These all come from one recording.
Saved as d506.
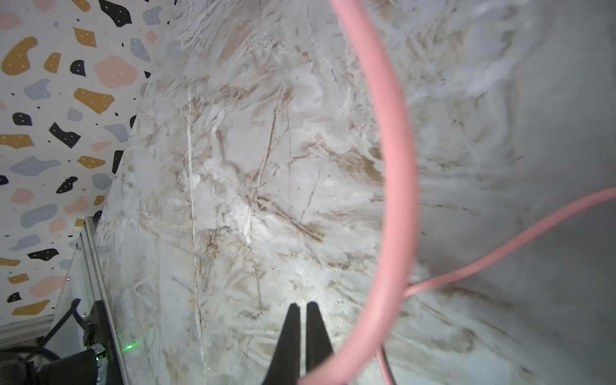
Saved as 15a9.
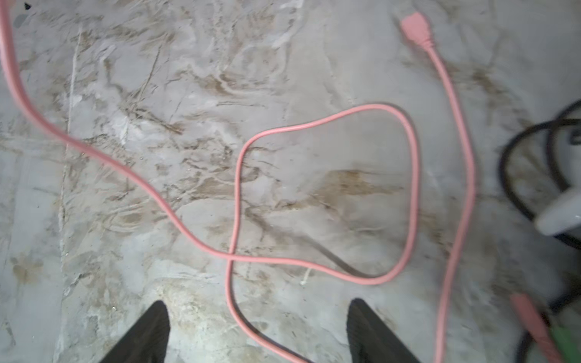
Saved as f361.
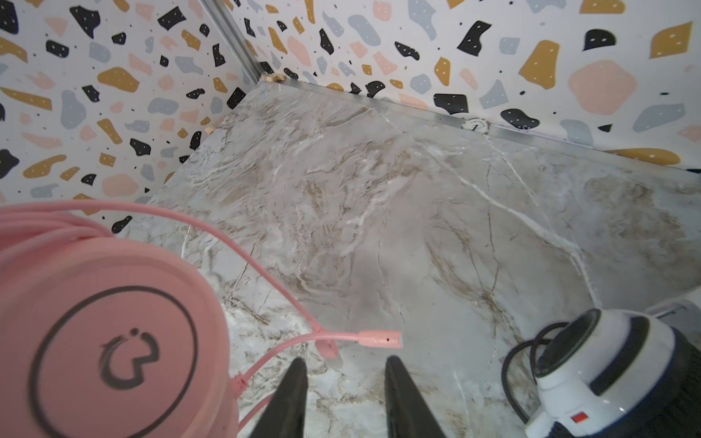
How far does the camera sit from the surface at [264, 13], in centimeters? 52.4
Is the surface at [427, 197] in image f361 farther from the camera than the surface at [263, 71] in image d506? yes
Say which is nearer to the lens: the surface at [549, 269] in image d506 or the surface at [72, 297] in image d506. surface at [549, 269] in image d506
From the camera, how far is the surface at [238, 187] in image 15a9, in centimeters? 23.3
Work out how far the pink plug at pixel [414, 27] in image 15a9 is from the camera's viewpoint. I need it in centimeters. 23.0
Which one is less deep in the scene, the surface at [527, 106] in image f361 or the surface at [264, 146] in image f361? surface at [527, 106] in image f361
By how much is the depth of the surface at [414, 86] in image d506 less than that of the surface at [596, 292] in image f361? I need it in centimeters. 11.3
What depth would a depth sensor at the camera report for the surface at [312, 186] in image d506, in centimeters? 17.6
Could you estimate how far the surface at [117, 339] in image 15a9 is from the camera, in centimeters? 22.5
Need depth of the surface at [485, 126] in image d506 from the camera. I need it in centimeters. 12.0
